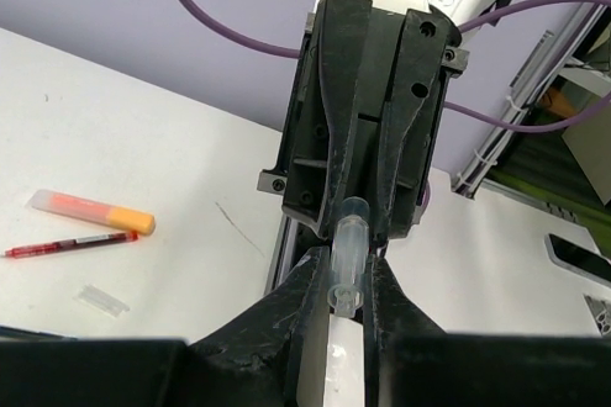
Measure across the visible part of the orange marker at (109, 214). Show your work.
Actual size ≈ 12.5 cm
Edge pixels: (32, 197), (153, 225)
Apparent size = √((153 - 32)² + (225 - 197)²) = 124 px
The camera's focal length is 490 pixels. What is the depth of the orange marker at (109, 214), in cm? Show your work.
Distance from the camera = focal length × actual size / apparent size = 490 × 12.5 / 124 = 49.4 cm
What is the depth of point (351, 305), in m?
0.137
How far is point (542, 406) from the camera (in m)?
0.031
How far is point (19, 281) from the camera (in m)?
0.432
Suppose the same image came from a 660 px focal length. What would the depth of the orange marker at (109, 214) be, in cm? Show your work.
Distance from the camera = focal length × actual size / apparent size = 660 × 12.5 / 124 = 66.5 cm
